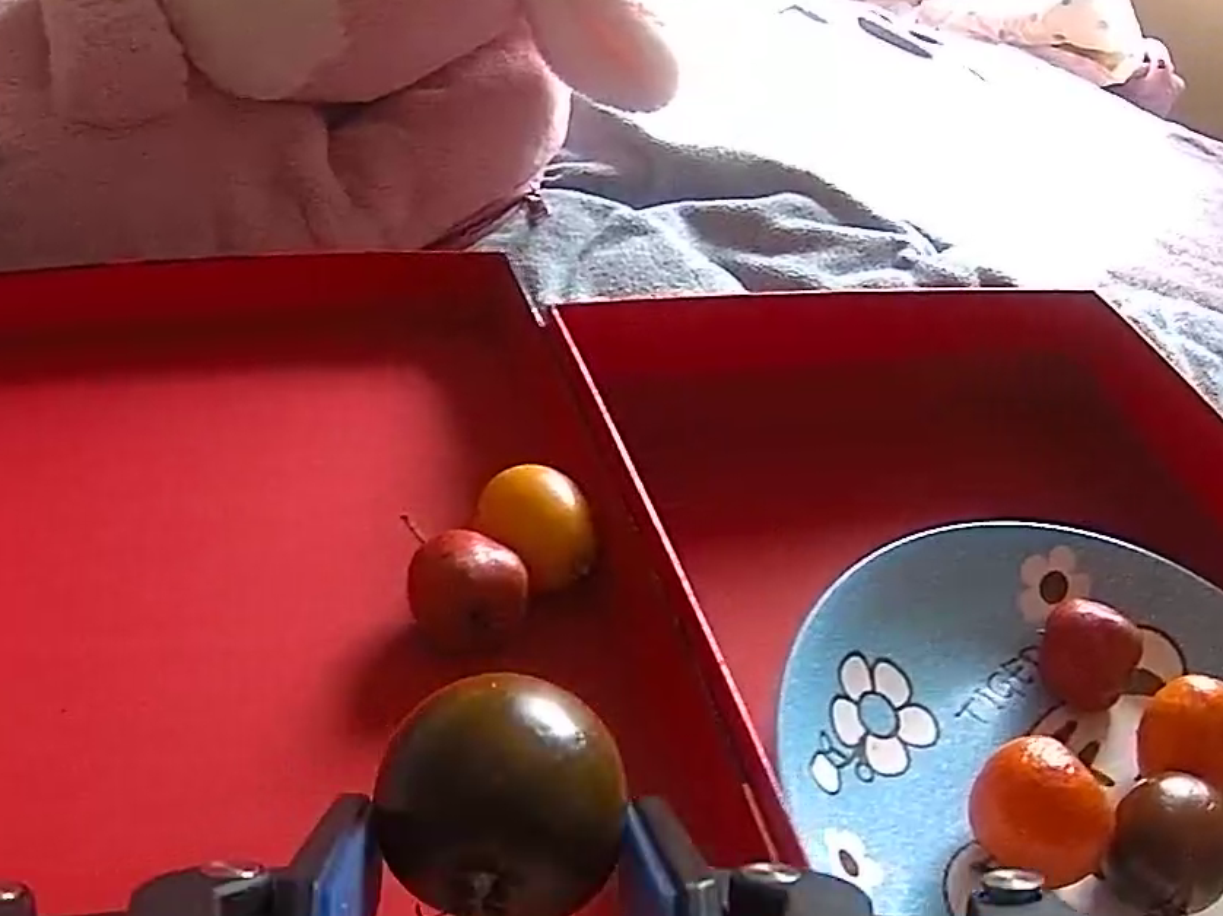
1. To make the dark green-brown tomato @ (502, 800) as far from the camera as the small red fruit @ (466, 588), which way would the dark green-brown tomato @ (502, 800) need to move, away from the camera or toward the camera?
away from the camera
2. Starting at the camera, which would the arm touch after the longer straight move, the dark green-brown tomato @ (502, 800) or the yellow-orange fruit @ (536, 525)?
the yellow-orange fruit
